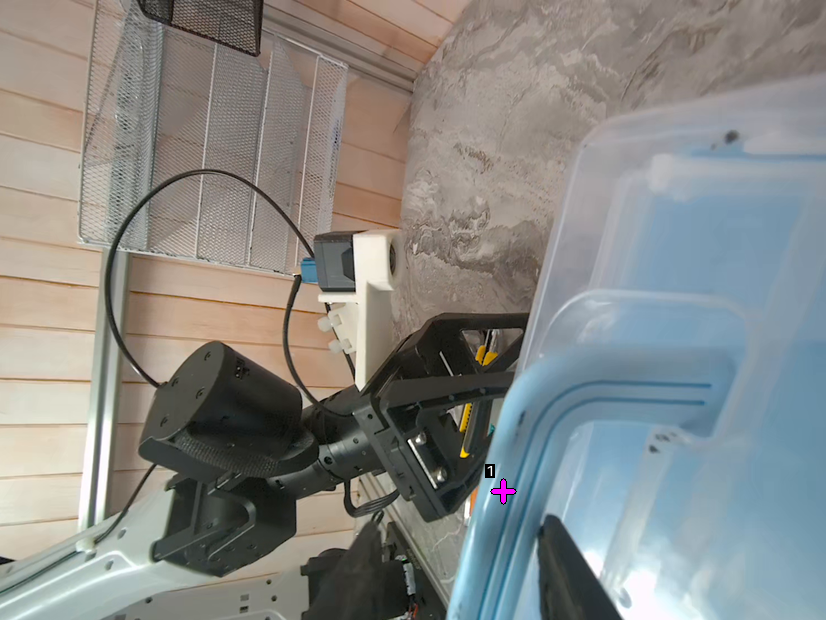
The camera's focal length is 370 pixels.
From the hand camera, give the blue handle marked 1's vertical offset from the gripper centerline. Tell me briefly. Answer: 19 mm up relative to the gripper axis.
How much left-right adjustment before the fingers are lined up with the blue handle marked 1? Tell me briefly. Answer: Roughly 13 mm to the right.
